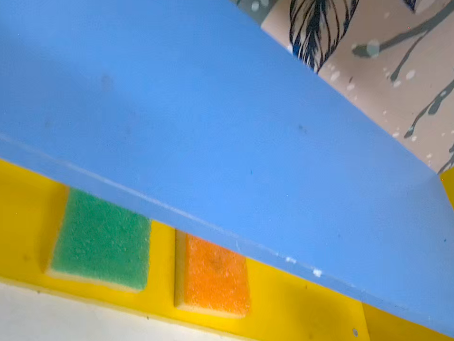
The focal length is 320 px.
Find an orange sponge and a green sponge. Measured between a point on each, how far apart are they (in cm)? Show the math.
Orange sponge: pixel (210, 280), depth ≈ 27.5 cm
Green sponge: pixel (102, 241), depth ≈ 23.4 cm
Offset across the image ≈ 8.8 cm
Depth offset = 27.5 − 23.4 = 4.1 cm
Straight-line distance = √(offset across the image² + depth offset²) = √(8.8² + 4.1²) = 9.7 cm
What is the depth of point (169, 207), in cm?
13.6
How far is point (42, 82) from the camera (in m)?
0.124
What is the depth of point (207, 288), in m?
0.271
